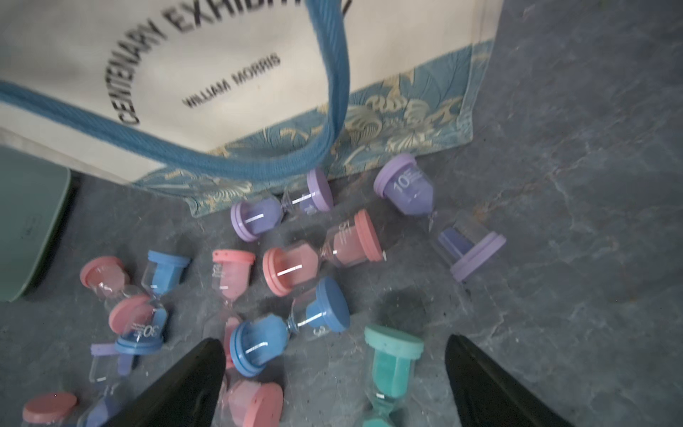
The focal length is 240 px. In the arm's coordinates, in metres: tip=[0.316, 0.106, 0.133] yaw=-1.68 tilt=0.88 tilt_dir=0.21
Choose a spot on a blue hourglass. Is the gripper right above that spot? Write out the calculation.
Blue hourglass: at (288, 329)
Spot straight below the gripper: (379, 331)
Error right in the picture ≈ -0.083 m
Error up in the picture ≈ -0.002 m
Picture right, in the arm's axes = (cos(yaw), sin(yaw)) = (cos(-1.68), sin(-1.68)) = (-0.109, -0.994)
Picture up, in the arm's axes = (-sin(yaw), cos(yaw)) = (0.994, -0.109)
Move = error right * picture right + error up * picture up = -0.083 * (-0.109, -0.994) + (-0.002) * (0.994, -0.109) = (0.007, 0.083) m
New position = tip + move = (0.316, 0.106) + (0.007, 0.083) = (0.323, 0.189) m
Length of the move = sqrt(0.007^2 + 0.083^2) = 0.083 m
Lined up (within 0.02 m)? 0.083 >= 0.02, so no
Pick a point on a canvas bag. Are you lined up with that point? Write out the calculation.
Canvas bag: at (93, 45)
Spot straight below the gripper: (379, 331)
Error right in the picture ≈ -0.115 m
Error up in the picture ≈ 0.135 m
Picture right, in the arm's axes = (cos(yaw), sin(yaw)) = (cos(-1.68), sin(-1.68)) = (-0.109, -0.994)
Picture up, in the arm's axes = (-sin(yaw), cos(yaw)) = (0.994, -0.109)
Move = error right * picture right + error up * picture up = -0.115 * (-0.109, -0.994) + 0.135 * (0.994, -0.109) = (0.147, 0.100) m
New position = tip + move = (0.316, 0.106) + (0.147, 0.100) = (0.463, 0.206) m
Length of the move = sqrt(0.147^2 + 0.100^2) = 0.178 m
Lined up (within 0.02 m)? 0.178 >= 0.02, so no
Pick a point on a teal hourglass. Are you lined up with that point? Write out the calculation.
Teal hourglass: at (392, 364)
Spot straight below the gripper: (379, 331)
Error right in the picture ≈ 0.007 m
Error up in the picture ≈ -0.019 m
Picture right, in the arm's axes = (cos(yaw), sin(yaw)) = (cos(-1.68), sin(-1.68)) = (-0.109, -0.994)
Picture up, in the arm's axes = (-sin(yaw), cos(yaw)) = (0.994, -0.109)
Move = error right * picture right + error up * picture up = 0.007 * (-0.109, -0.994) + (-0.019) * (0.994, -0.109) = (-0.020, -0.005) m
New position = tip + move = (0.316, 0.106) + (-0.020, -0.005) = (0.296, 0.101) m
Length of the move = sqrt((-0.020)^2 + (-0.005)^2) = 0.021 m
Lined up (within 0.02 m)? 0.021 >= 0.02, so no
